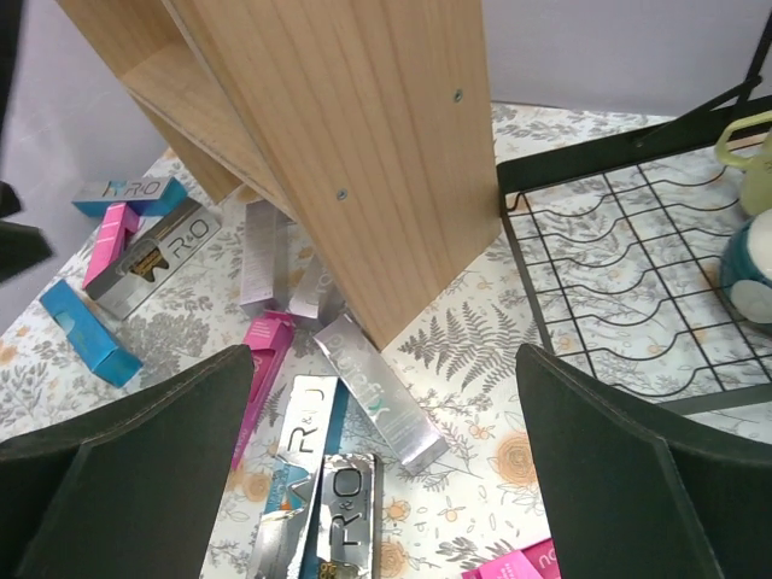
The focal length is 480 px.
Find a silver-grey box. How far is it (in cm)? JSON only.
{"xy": [411, 434], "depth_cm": 41.3}
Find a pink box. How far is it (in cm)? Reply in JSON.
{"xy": [122, 222], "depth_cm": 70.7}
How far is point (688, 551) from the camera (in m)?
0.066
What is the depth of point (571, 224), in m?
0.523
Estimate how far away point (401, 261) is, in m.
0.444
